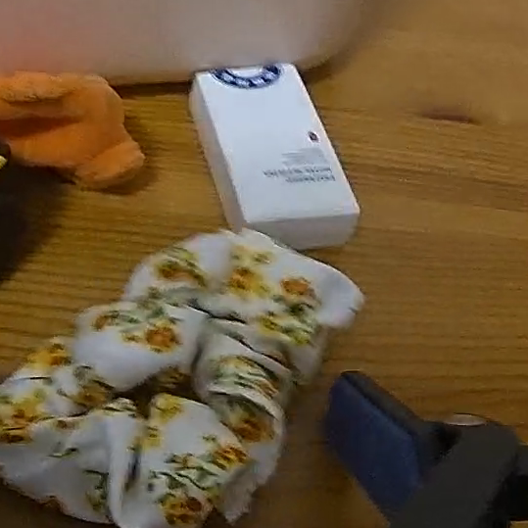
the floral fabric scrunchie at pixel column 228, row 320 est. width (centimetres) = 4.8
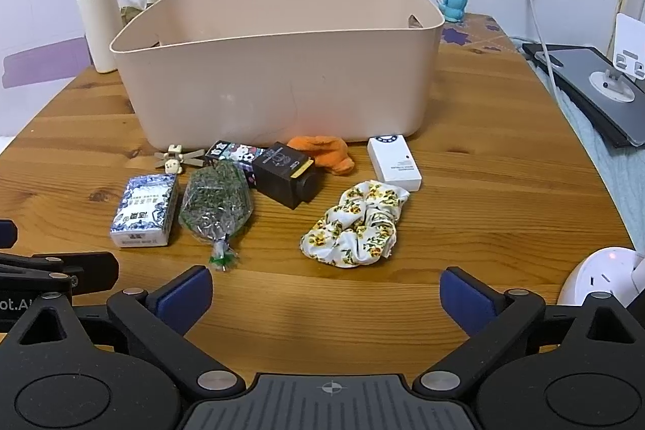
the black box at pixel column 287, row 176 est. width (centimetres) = 5.6
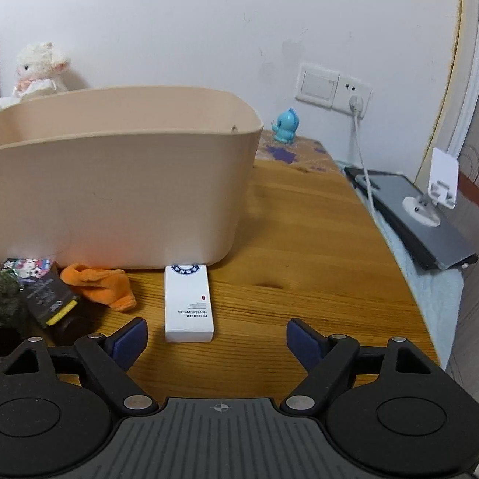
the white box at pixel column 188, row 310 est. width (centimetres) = 3.1
